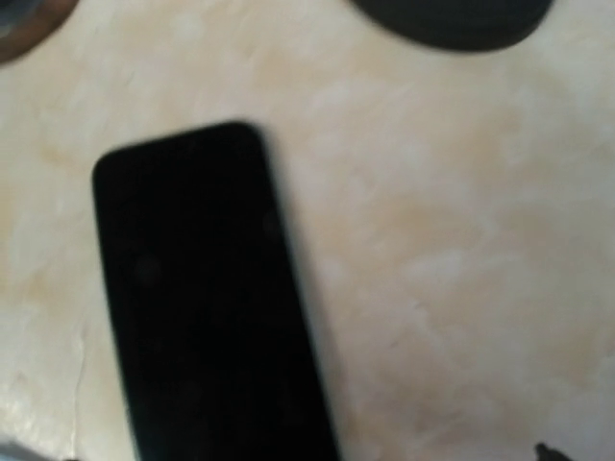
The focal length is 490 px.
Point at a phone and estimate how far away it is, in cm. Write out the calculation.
Location: (223, 386)
Edges: (114, 330), (297, 288)
Apparent size = √((297 - 114)² + (330 - 288)²) = 188 px
True size ≈ 6.8 cm
Distance from the camera = focal length × true size / apparent size = 490 × 6.8 / 188 = 17.7 cm
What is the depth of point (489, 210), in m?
0.186
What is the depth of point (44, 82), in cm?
20.8
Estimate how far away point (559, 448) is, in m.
0.160
